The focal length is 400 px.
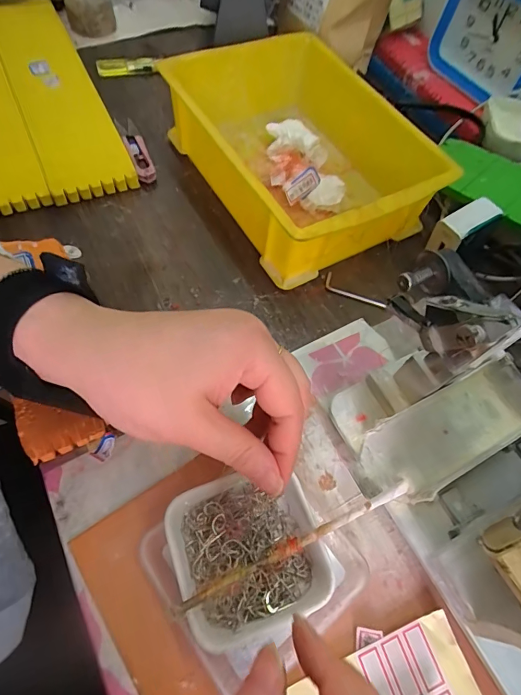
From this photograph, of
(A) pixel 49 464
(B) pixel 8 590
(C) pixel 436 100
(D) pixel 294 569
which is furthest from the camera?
(C) pixel 436 100

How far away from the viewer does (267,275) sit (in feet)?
1.180

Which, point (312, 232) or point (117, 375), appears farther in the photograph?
point (312, 232)

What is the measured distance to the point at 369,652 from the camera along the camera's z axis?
9.14 inches

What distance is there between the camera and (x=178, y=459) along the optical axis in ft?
0.908

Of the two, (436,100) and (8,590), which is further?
(436,100)

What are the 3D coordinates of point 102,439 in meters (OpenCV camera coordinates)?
(-0.108, 0.063, 0.276)

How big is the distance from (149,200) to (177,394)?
28.1 cm

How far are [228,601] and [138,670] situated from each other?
6.3 centimetres

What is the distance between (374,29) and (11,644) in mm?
703

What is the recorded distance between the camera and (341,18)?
1.470 ft

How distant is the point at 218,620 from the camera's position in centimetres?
22.0

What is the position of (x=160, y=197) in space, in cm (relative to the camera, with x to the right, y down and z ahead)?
(-10.0, -15.0, 40.3)

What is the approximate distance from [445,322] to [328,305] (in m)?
0.158

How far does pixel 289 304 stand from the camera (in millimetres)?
351

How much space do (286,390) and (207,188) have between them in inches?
11.17

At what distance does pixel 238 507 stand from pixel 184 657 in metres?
0.085

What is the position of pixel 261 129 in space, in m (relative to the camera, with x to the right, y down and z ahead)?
(0.001, -0.240, 0.447)

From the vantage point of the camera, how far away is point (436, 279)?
8.24 inches

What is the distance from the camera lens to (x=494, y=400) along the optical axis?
30.2cm

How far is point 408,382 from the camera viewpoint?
0.274 meters

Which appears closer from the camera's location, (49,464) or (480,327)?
(480,327)

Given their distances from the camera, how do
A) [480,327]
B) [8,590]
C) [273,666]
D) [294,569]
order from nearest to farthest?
[273,666] < [480,327] < [294,569] < [8,590]
